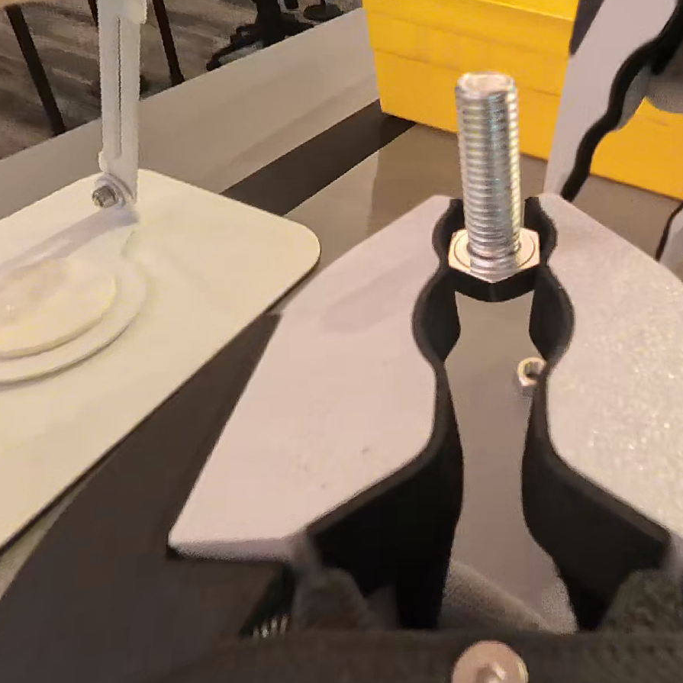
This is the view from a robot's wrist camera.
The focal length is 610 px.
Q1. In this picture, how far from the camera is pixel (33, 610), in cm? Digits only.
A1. 7.1

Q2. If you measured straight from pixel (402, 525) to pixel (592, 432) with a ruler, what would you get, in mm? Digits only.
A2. 25

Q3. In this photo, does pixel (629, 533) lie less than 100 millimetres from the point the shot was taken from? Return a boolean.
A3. true

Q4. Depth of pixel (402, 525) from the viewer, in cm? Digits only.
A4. 7.3

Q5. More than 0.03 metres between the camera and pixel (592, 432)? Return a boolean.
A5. true

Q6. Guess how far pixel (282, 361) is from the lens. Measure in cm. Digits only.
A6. 9.1

